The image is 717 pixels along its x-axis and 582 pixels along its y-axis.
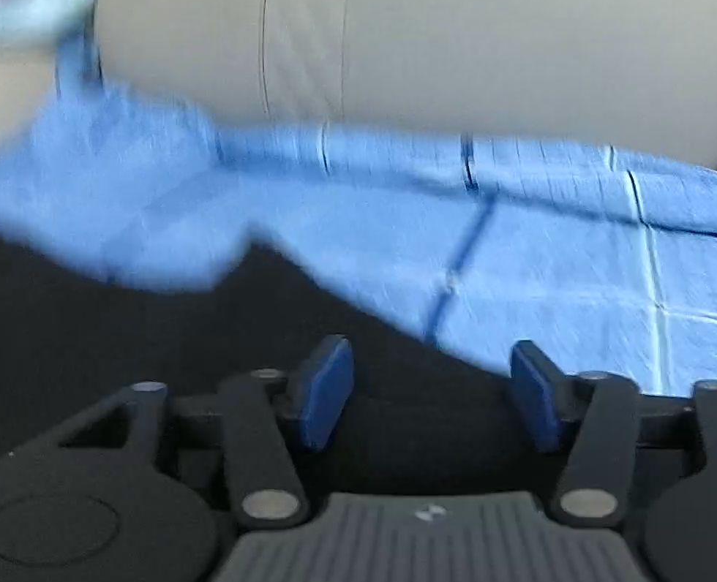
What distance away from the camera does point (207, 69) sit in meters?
0.47

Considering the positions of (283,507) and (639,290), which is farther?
(639,290)

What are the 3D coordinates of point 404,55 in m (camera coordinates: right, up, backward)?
(0.032, 0.173, -0.377)

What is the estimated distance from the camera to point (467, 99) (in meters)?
0.37

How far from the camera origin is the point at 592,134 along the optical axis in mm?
348

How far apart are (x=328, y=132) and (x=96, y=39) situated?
37.6cm

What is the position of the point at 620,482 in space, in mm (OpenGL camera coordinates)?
(32, -25, -61)

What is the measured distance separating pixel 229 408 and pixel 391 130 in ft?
1.14

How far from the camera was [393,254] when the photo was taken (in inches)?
11.47

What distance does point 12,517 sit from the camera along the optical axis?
5.3 cm

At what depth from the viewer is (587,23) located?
0.32 m

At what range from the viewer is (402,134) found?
0.40m

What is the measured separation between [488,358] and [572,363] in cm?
3.5

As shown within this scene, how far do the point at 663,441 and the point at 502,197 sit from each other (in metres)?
0.27

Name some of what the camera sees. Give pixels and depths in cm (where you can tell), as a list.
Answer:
- sheet (695, 278): 24.8 cm
- pants (73, 322)

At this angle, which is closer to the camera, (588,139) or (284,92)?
(588,139)

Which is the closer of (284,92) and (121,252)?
(121,252)

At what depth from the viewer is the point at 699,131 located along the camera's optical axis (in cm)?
32.2
